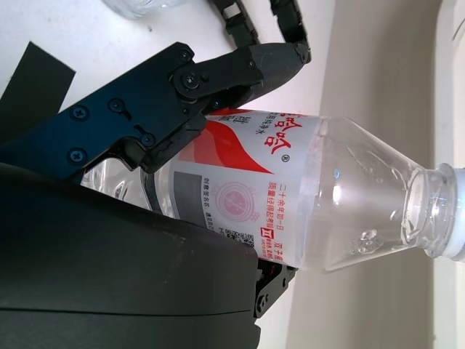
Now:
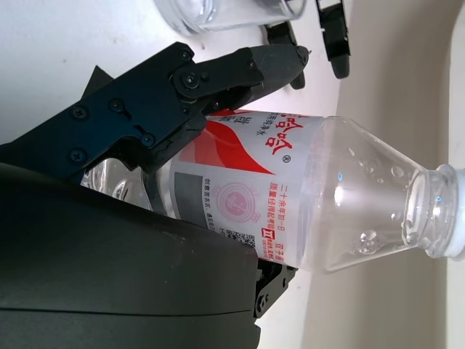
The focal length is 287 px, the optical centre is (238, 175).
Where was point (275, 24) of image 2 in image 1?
[232, 15]
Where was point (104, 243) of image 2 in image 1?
on the gripper
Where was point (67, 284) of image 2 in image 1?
on the gripper
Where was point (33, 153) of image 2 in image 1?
on the gripper
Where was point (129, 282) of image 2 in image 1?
on the gripper
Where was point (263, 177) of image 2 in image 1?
moved
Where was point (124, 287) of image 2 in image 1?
on the gripper
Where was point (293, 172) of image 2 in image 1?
moved
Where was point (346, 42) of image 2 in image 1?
[301, 27]
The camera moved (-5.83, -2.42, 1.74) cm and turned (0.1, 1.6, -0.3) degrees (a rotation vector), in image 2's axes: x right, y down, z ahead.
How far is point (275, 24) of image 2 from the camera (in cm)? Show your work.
Match in image 1: (232, 15)
Lens distortion: small
Corrected for the turn = (232, 15) rotated by (-0.1, -1.6, 0.3) degrees = (225, 15)
Shift in x = 225 − 275 = -50 px
Pixels from centre = 225 − 238 = -13 px
Depth = (focal length × move right − pixels from centre × move ahead) ÷ shift = (287 × (-5.83) − (-13) × 1.74) ÷ (-50) = (-1673.21 − (-22.62)) ÷ (-50) = -1650.59 ÷ (-50) = 33.0 cm
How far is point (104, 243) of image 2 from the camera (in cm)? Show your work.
Match in image 1: it moves with the camera, so can't triangulate
Depth by eye ≈ 5.7 cm
